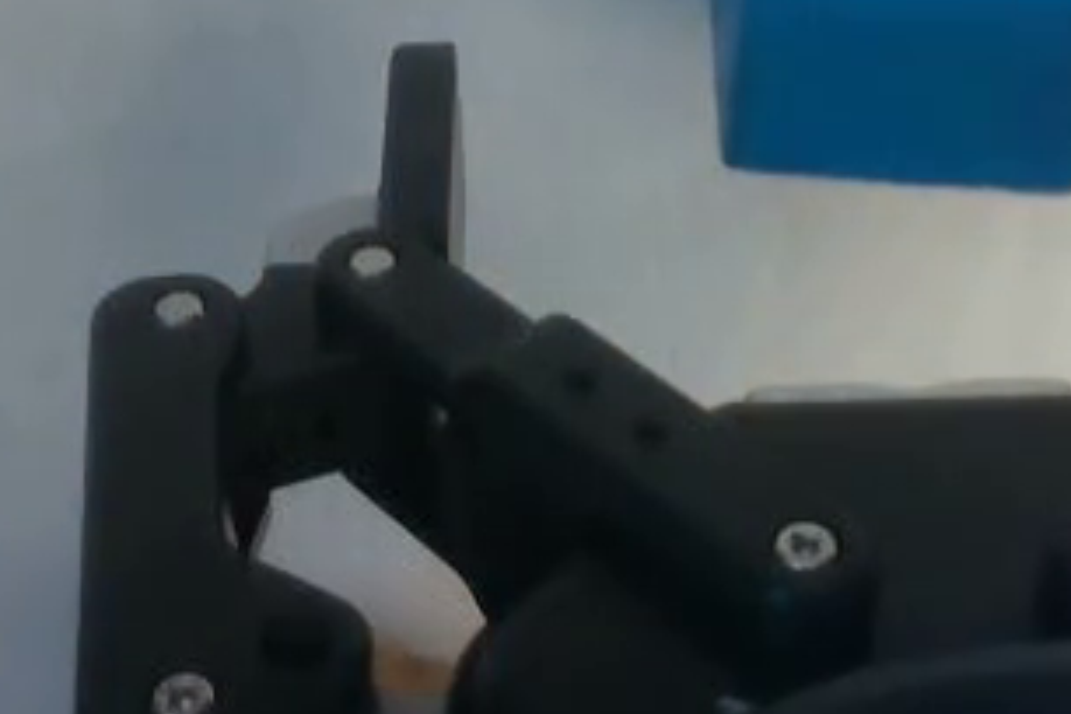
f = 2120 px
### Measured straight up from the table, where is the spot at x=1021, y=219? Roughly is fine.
0 millimeters

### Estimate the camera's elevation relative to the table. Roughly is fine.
283 millimeters

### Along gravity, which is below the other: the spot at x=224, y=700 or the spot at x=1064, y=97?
The spot at x=1064, y=97

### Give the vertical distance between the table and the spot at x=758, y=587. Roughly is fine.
189 millimeters

